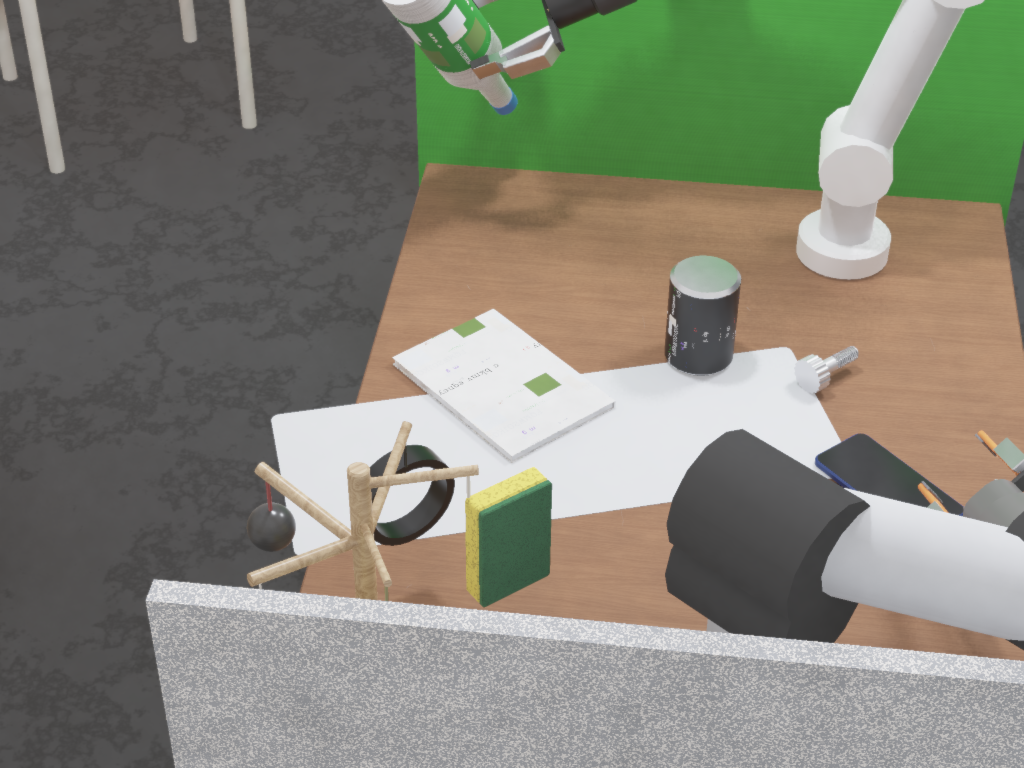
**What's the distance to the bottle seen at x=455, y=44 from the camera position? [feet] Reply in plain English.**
Around 6.4 feet.

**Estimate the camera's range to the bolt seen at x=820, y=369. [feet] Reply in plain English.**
6.2 feet.

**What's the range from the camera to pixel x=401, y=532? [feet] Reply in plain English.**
Maybe 5.3 feet.

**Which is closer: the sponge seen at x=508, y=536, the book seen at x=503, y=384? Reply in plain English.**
Pretty sure it's the sponge.

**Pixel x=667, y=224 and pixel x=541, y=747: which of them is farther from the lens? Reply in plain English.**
That's pixel x=667, y=224.

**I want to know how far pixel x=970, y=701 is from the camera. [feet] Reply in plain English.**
Pixel x=970, y=701 sits about 3.9 feet away.

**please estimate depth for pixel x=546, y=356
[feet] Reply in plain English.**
Pixel x=546, y=356 sits about 6.3 feet away.

